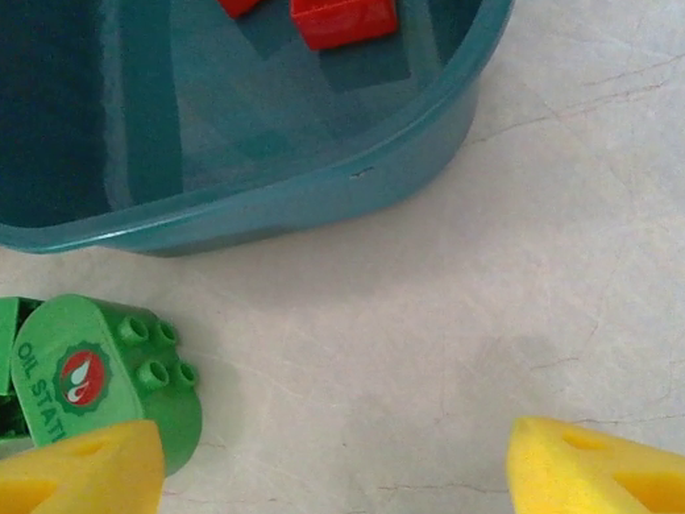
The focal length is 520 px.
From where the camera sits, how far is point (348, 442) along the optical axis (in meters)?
0.158

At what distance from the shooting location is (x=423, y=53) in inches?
6.83

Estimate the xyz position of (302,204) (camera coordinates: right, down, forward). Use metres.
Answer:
(-0.011, -0.014, 0.139)

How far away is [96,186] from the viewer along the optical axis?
0.624ft

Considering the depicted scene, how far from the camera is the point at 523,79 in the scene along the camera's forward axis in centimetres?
16.7

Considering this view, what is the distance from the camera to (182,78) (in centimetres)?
20.0

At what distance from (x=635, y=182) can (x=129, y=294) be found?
0.567ft

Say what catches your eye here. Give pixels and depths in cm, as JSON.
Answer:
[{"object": "printed green lego", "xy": [81, 374], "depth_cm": 15.2}]

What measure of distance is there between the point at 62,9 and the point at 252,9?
0.076m

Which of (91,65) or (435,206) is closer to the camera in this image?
(435,206)

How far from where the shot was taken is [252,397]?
0.169m

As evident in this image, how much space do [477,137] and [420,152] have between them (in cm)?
4.4

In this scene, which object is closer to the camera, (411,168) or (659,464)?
(659,464)

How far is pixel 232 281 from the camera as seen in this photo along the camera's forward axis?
18.0 centimetres

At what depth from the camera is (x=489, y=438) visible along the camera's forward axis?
147mm

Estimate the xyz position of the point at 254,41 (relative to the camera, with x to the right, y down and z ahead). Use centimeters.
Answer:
(-3.3, -8.2, 19.4)

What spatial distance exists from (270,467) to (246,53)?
148 mm
